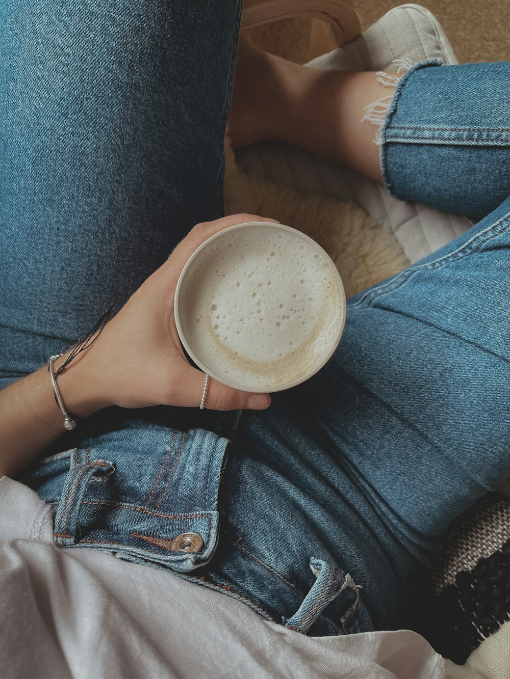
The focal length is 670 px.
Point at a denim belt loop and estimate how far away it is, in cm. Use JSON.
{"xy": [77, 495], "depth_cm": 38.8}
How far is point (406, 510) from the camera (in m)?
0.429
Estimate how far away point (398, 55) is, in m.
0.547
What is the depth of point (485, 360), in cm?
40.3
